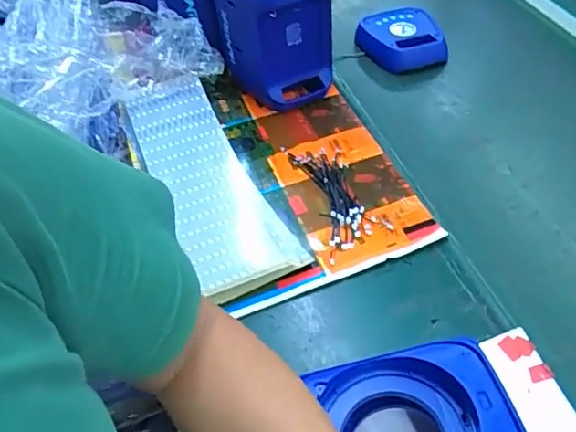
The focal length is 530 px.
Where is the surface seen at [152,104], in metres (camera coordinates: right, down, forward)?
(-0.215, -0.181, 0.878)

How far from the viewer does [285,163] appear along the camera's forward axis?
2.725 feet

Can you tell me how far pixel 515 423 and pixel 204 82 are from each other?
689 mm

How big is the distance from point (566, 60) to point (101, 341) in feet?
3.339

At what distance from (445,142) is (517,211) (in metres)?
0.180

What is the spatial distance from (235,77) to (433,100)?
13.69 inches

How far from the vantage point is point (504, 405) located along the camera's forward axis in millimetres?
460

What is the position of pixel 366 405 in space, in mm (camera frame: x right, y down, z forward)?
(79, 187, 527)

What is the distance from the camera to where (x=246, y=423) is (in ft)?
1.051

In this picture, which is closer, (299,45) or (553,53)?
(299,45)

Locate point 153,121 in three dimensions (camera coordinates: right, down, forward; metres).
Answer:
(-0.210, -0.151, 0.864)

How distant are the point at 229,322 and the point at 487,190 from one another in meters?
0.546

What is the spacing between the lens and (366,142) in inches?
33.12

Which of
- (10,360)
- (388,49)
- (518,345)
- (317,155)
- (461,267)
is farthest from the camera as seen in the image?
(388,49)

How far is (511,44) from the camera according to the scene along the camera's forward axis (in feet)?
3.582

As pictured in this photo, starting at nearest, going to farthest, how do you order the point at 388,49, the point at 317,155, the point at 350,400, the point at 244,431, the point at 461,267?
1. the point at 244,431
2. the point at 350,400
3. the point at 461,267
4. the point at 317,155
5. the point at 388,49

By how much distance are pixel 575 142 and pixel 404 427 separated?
527 mm

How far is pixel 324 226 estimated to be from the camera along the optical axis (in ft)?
2.407

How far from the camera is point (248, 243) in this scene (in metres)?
0.711

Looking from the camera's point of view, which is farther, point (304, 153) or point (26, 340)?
point (304, 153)

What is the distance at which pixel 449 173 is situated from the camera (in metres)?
0.813

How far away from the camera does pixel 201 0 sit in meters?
0.849

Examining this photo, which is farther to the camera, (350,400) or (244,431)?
(350,400)
